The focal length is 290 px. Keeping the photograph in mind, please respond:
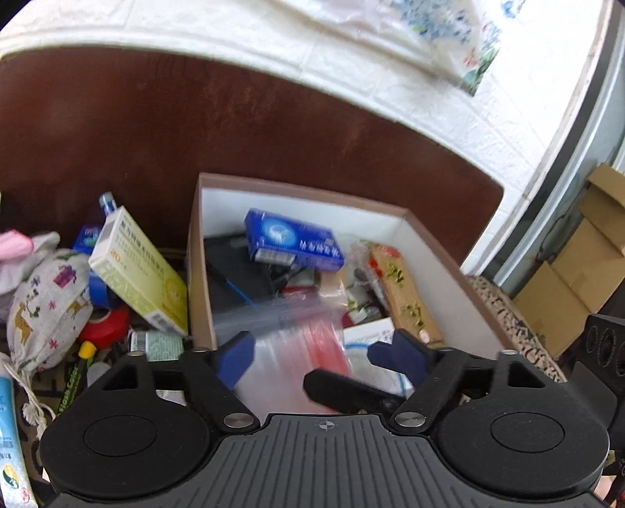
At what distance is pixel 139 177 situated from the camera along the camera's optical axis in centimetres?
24.8

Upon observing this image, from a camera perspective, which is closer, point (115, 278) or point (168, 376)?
point (168, 376)

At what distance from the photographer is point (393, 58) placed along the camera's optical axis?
11.67 inches

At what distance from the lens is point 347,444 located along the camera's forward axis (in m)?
0.053

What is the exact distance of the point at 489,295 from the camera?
612mm

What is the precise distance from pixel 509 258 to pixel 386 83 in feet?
2.770

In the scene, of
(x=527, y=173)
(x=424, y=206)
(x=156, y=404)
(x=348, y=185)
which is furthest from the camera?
(x=527, y=173)

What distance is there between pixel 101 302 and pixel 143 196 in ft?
0.404

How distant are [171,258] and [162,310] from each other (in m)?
0.109

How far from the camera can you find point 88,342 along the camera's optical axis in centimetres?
19.1

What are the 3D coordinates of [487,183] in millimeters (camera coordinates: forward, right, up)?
(481, 313, 158)

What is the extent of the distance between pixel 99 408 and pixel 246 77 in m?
0.285

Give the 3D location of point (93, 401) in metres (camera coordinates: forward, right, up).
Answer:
(0.054, -0.063, -0.037)

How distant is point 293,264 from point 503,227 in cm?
70.3

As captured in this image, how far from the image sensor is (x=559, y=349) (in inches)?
36.78

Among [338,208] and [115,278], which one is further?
[338,208]

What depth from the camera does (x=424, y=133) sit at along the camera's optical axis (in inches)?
14.16

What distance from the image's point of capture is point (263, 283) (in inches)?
11.08

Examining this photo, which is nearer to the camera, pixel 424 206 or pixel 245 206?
pixel 245 206

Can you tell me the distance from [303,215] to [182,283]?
0.162 m

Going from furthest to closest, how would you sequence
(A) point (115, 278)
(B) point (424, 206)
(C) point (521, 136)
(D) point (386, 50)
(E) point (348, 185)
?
(C) point (521, 136) → (B) point (424, 206) → (E) point (348, 185) → (D) point (386, 50) → (A) point (115, 278)

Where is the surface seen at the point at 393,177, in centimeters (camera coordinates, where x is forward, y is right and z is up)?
(38.8, 9.7, 12.3)

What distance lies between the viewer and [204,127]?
0.817 feet
